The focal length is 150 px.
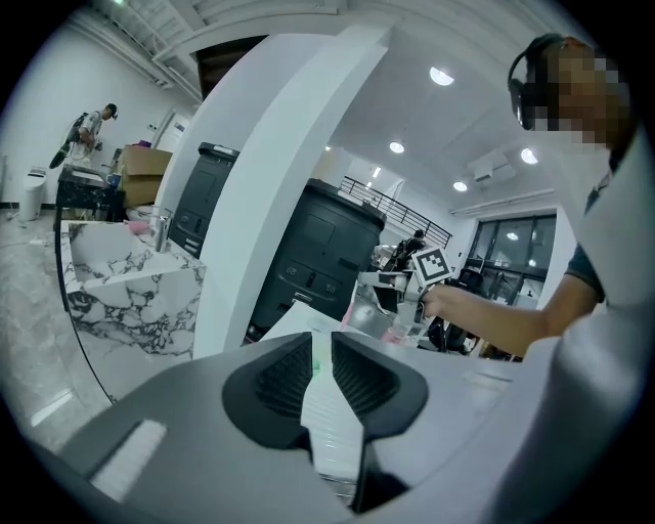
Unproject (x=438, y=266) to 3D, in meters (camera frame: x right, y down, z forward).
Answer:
(0.215, 0.013, 0.251)

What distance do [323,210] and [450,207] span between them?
7.613 metres

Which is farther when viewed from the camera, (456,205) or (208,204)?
(456,205)

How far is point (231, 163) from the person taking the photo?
0.737m

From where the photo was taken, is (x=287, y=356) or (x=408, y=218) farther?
(x=408, y=218)

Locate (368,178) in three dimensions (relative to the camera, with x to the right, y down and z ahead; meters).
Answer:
(1.855, -3.326, 5.762)

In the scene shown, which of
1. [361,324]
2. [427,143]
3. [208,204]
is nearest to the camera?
[208,204]

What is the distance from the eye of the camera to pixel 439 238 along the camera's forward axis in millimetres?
5754

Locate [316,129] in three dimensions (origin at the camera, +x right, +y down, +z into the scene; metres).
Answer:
(-0.025, -0.488, 0.477)

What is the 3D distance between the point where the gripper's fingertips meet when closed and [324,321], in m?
0.472

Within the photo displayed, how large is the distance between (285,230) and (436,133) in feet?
18.277

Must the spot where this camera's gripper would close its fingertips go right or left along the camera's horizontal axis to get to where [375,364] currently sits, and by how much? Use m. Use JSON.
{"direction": "right", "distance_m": 0.017}

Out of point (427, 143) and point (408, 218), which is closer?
point (427, 143)

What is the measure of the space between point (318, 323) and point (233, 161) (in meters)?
0.969

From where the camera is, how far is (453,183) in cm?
457.4

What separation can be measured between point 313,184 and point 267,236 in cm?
35.2

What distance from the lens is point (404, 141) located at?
4146mm

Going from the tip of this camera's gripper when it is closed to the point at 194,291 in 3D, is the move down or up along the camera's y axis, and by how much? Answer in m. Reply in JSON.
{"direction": "down", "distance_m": 0.068}

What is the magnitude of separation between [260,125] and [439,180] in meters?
7.132

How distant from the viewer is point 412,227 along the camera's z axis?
5859mm

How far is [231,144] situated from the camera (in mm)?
908

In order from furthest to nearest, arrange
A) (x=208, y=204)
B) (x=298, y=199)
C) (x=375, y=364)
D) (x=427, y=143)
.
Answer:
1. (x=427, y=143)
2. (x=208, y=204)
3. (x=298, y=199)
4. (x=375, y=364)

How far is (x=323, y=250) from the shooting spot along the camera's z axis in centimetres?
79.4

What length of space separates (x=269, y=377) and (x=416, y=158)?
22.245 ft

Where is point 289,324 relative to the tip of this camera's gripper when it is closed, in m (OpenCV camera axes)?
(-0.113, 0.147, 0.335)

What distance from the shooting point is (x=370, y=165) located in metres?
5.655

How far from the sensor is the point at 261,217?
0.481 metres
